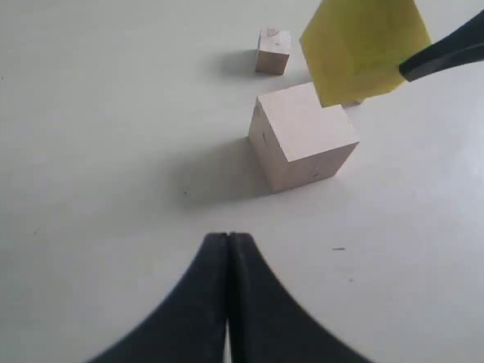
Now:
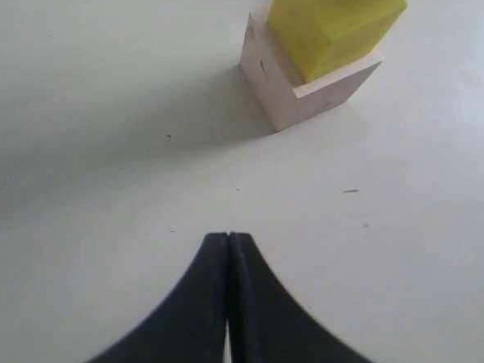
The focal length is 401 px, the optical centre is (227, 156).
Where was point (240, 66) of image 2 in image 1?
[248, 138]
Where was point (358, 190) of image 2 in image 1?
[343, 250]
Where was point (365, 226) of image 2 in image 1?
[348, 281]
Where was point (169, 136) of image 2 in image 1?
[183, 190]
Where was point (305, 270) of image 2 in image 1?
hidden
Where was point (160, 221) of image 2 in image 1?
[168, 262]
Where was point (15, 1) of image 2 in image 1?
[71, 77]
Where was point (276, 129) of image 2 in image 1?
[273, 191]
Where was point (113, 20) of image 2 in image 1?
[146, 96]
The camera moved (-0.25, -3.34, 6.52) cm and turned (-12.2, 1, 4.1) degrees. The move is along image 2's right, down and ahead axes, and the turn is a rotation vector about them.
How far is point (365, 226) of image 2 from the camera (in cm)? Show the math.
Match in image 1: (348, 281)
Lens distortion: small
With the camera's turn undone = (348, 281) rotated by (12.2, -1, -4.1) degrees = (341, 183)
Parallax in y = 183 - 226 = -43 px
Pixels from centre = 183 - 156 = 27 px
Depth = (focal length · move down - pixels from centre · move ahead) / parallax = (401 · (-3.34) - 27 · 6.52) / (-43) = (-1339.34 - 176.04) / (-43) = -1515.38 / (-43) = 35.2 cm
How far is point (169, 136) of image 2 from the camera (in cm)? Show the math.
Match in image 1: (183, 190)
Lens distortion: small
With the camera's turn undone = (183, 190) rotated by (12.2, -1, -4.1) degrees = (175, 108)
Parallax in y = 108 - 136 = -28 px
Pixels from centre = 108 - 156 = -48 px
Depth = (focal length · move down - pixels from centre · move ahead) / parallax = (401 · (-3.34) - (-48) · 6.52) / (-28) = (-1339.34 - (-312.96)) / (-28) = -1026.38 / (-28) = 36.7 cm
